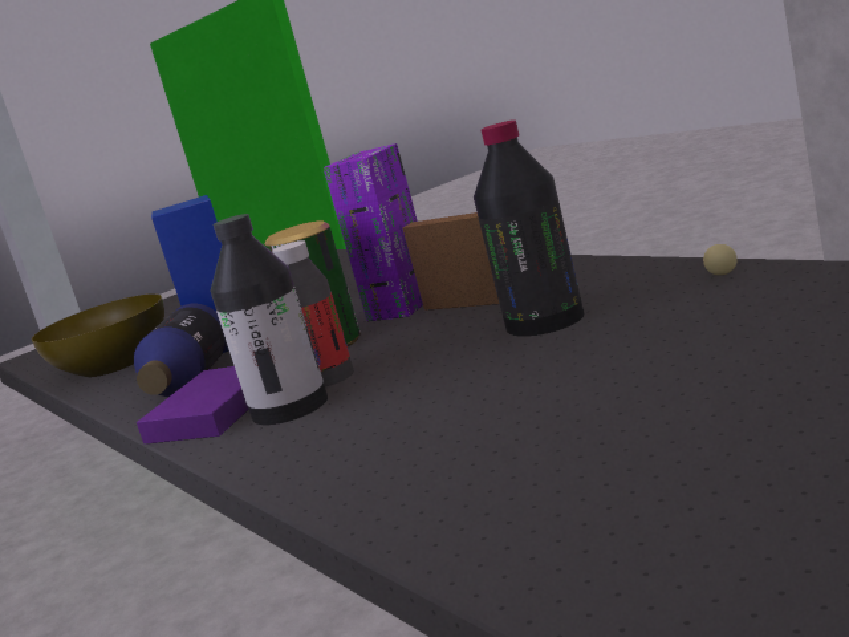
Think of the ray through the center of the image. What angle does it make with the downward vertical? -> 74°
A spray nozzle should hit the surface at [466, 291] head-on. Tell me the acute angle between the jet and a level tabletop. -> 0°
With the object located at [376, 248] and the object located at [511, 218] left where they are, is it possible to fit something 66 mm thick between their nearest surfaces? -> Yes
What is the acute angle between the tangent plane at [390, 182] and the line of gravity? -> 0°
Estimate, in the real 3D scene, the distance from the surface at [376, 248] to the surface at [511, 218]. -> 213 mm
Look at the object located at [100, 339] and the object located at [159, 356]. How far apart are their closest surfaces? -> 66 mm
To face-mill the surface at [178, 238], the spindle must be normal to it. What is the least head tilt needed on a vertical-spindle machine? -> 90°
